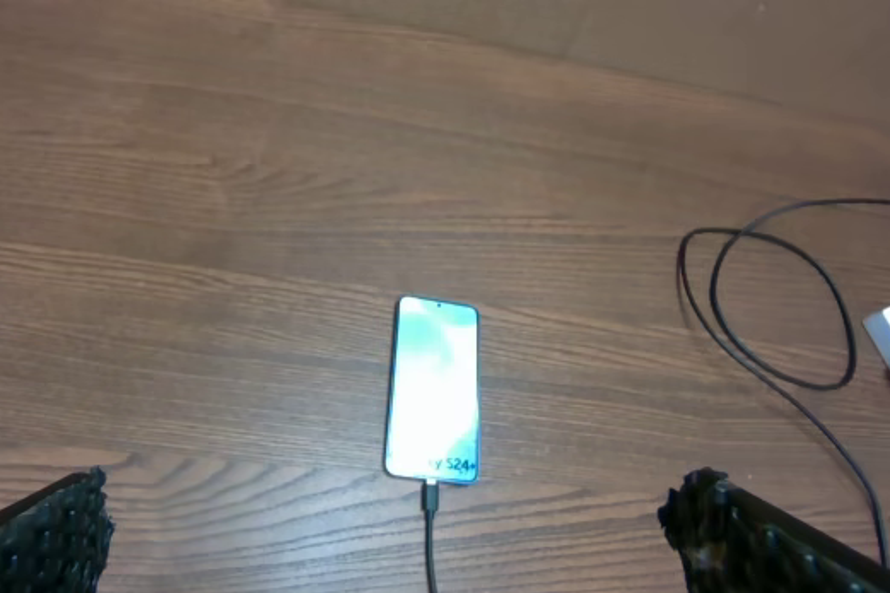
Prompt: how far to the phone at 431,446 from the fingertips
A. 30.0in
B. 6.8in
C. 14.3in
Response: C. 14.3in

